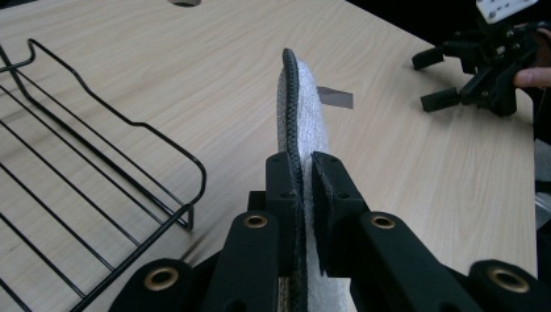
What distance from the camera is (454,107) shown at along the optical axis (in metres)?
0.40

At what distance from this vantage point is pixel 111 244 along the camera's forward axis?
196 millimetres

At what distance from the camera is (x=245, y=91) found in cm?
32.1

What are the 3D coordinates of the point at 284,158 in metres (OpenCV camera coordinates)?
(0.003, 0.001, 0.105)

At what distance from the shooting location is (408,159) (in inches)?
12.28

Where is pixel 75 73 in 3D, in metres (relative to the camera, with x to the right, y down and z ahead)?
(-0.183, -0.076, 0.259)

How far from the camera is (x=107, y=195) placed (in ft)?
0.71

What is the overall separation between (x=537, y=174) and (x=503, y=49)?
63.54 inches

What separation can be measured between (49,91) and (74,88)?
0.02m

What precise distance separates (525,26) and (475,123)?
120 millimetres

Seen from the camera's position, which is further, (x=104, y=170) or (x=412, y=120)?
(x=412, y=120)

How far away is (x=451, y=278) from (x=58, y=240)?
0.23 m

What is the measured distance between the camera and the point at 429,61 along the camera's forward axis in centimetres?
42.2

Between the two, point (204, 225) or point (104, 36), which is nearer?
point (204, 225)

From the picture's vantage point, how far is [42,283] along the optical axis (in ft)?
0.57

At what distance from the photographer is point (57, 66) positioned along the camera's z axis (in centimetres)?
28.4

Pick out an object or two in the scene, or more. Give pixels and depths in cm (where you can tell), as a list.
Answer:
- insole (300, 113): 12.7 cm
- grey tape strip (334, 98)

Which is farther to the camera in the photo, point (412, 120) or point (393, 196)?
point (412, 120)
